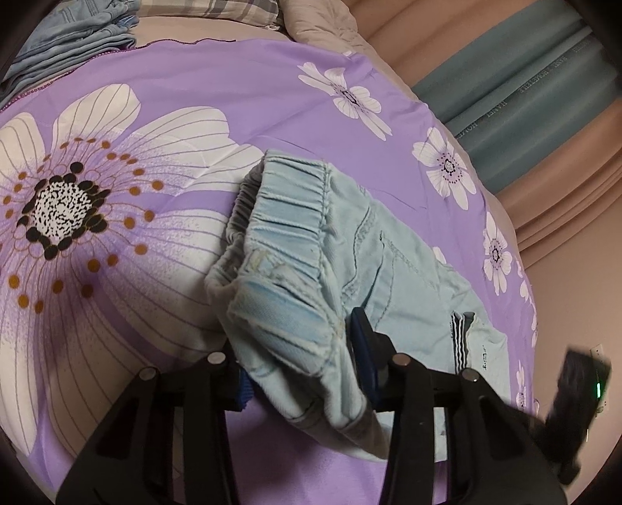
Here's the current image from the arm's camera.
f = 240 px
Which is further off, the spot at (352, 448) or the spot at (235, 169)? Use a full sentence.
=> Of the spot at (352, 448) and the spot at (235, 169), the one farther from the camera is the spot at (235, 169).
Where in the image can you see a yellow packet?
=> I don't see the yellow packet anywhere in the frame.
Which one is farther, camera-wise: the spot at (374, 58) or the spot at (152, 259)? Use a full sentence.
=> Of the spot at (374, 58) and the spot at (152, 259), the one with the larger depth is the spot at (374, 58).
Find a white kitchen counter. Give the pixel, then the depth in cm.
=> I can't find the white kitchen counter in this picture.
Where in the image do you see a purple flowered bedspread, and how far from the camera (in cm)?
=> (233, 97), 17.3cm
